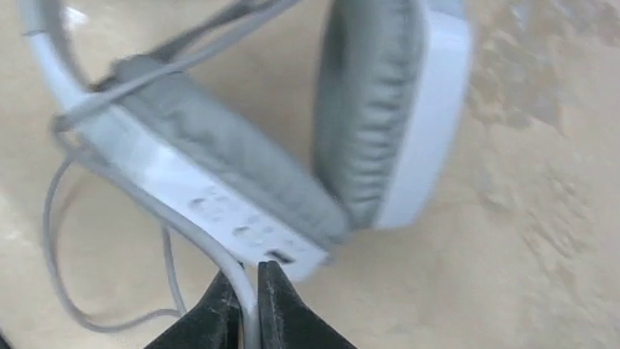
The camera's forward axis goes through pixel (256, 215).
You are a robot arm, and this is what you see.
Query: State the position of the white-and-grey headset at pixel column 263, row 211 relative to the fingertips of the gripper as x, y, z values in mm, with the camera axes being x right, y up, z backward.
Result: [4, 16, -58]
